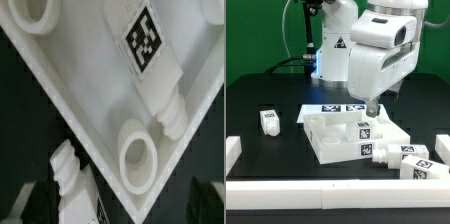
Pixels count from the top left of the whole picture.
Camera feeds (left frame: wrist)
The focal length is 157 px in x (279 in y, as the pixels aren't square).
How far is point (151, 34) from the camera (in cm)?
12.4
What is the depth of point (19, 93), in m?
0.153
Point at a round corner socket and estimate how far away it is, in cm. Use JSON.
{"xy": [140, 160], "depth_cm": 16.0}
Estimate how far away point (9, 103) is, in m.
0.154
